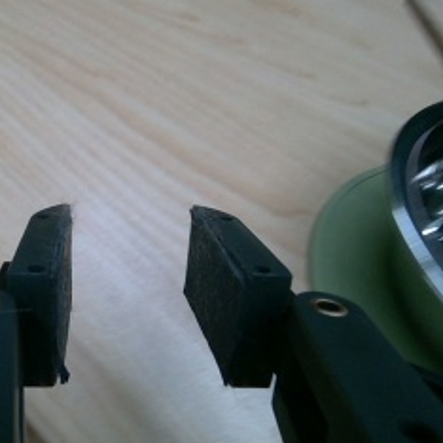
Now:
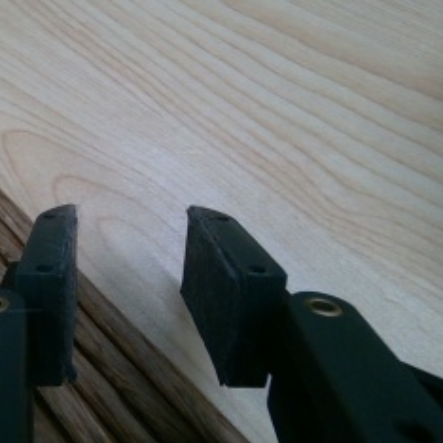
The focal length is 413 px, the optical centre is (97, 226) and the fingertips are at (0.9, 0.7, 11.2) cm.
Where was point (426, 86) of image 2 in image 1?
[269, 202]
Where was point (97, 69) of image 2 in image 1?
[9, 175]
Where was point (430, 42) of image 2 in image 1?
[274, 164]
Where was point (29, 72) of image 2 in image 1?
out of view
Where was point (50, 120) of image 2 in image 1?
out of view
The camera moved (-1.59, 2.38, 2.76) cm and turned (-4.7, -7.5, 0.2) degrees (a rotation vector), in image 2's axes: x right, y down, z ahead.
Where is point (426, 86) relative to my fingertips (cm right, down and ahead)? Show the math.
Same point in image 1: (269, 202)
Lens distortion: small
Corrected for the turn = (269, 202) rotated by (4.7, 7.5, -0.2) degrees = (338, 164)
Shift in x = 338 − 426 = -88 px
Pixels from centre = 338 − 97 = 241 px
Depth = (focal length × move right − pixels from centre × move ahead) ÷ shift = (413 × (-1.59) − 241 × 2.76) ÷ (-88) = (-656.67 − 665.16) ÷ (-88) = -1321.83 ÷ (-88) = 15.0 cm
Right of the camera ≈ 12.1 cm
Down from the camera ≈ -5.2 cm
From the fingertips = (right, down, depth) − fingertips = (12.1, -5.2, 15.0) − (0.9, 0.7, 11.2) = (11.2, -5.9, 3.8) cm
Would closing now pinch that exact spot? no
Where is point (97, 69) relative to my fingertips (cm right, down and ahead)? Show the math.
Same point in image 1: (9, 175)
Lens distortion: small
Corrected for the turn = (9, 175) rotated by (4.7, 7.5, -0.2) degrees = (63, 142)
Shift in y = 142 − 69 = 73 px
Pixels from centre = 142 − 226 = -84 px
Depth = (focal length × move down − pixels from centre × move ahead) ÷ shift = (413 × 2.38 − (-84) × 2.76) ÷ 73 = (982.94 − (-231.84)) ÷ 73 = 1214.78 ÷ 73 = 16.6 cm
Right of the camera = (x − centre x) × depth ÷ focal length = (97 − 97) × 16.6 ÷ 413 = 0.0 cm
Down from the camera = (y − centre y) × depth ÷ focal length = (69 − 226) × 16.6 ÷ 413 = -6.3 cm
From the fingertips = (right, down, depth) − fingertips = (0.0, -6.3, 16.6) − (0.9, 0.7, 11.2) = (-0.9, -7.0, 5.4) cm
Would closing now pinch that exact spot? no
